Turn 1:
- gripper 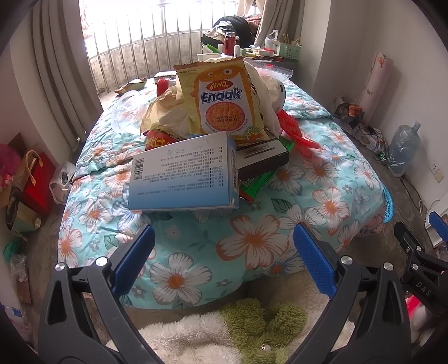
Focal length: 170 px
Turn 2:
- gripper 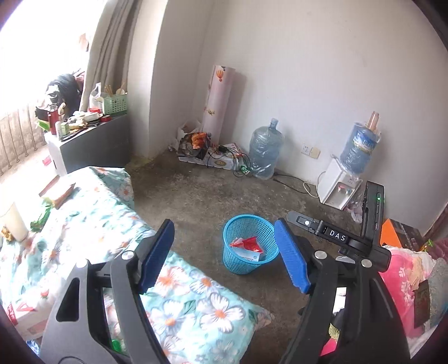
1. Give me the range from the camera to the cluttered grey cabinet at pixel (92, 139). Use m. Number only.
0.794
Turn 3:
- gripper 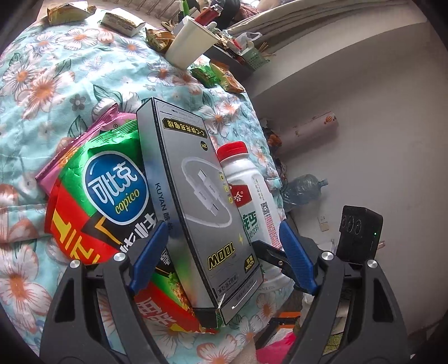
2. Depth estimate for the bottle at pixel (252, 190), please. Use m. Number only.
0.198
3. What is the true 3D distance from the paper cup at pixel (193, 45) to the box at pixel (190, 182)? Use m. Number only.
0.237
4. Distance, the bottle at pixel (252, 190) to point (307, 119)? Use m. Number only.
1.575
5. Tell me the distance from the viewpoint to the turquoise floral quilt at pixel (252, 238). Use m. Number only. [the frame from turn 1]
0.187
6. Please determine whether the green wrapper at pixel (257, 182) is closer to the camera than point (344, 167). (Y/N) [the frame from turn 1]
Y.
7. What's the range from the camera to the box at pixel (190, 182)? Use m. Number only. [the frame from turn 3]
0.134
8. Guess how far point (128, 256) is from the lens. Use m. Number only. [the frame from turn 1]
0.071
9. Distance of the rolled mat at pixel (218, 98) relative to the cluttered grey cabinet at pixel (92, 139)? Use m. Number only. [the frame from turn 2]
0.974
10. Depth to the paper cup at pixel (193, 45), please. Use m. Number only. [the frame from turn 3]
0.215
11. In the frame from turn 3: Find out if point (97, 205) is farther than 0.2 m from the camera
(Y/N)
N.
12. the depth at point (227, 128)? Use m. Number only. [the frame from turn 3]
0.290
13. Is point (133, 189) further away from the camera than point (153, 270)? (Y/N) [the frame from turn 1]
Y.
